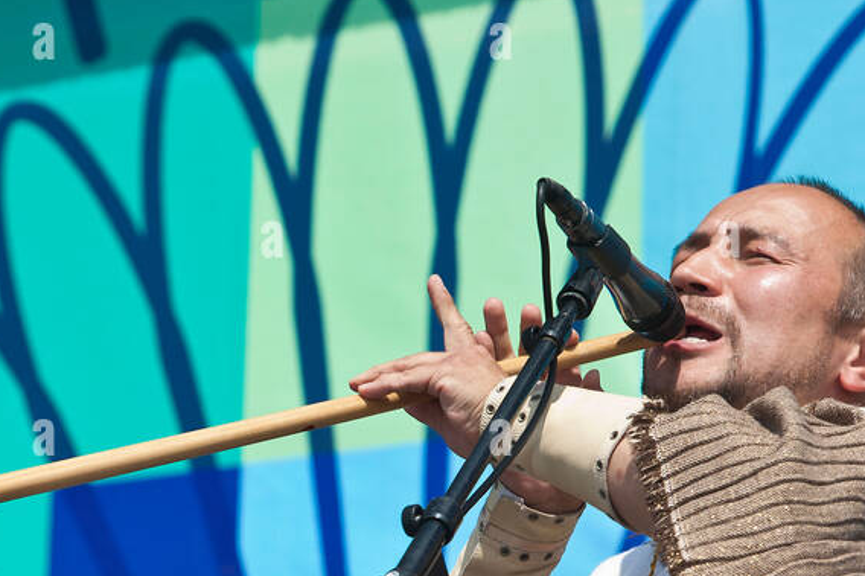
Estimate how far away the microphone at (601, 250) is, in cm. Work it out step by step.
Opposite edges: (547, 178), (674, 337)
Actual size across the view ≈ 21.1 cm
Size in the image = sqrt((674 - 547)^2 + (337 - 178)^2) = 203 px
Focal length ≈ 4570 px
Depth = focal length * actual size / size in the image = 4570 * 21.1 / 203 = 475.0 cm
